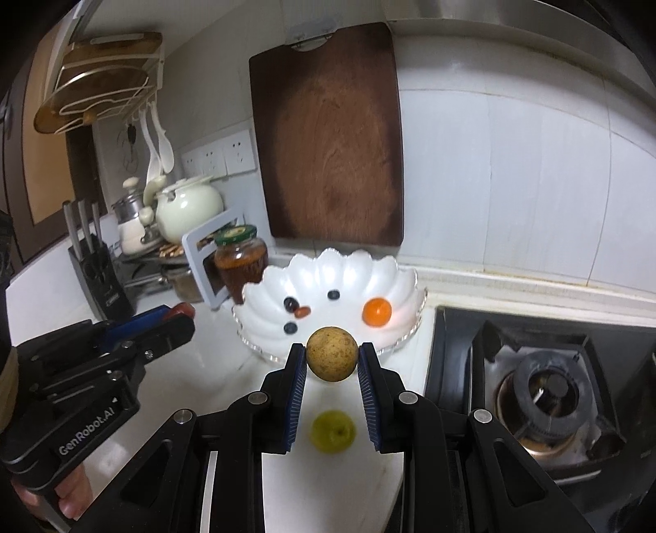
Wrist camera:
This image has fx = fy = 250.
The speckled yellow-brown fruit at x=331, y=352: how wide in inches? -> 1.0 inches
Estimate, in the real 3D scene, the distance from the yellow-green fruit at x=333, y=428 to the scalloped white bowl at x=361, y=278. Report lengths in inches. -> 11.8 inches
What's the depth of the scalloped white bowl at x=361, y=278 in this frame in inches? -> 18.5 inches
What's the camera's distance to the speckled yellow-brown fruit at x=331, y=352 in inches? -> 4.4 inches
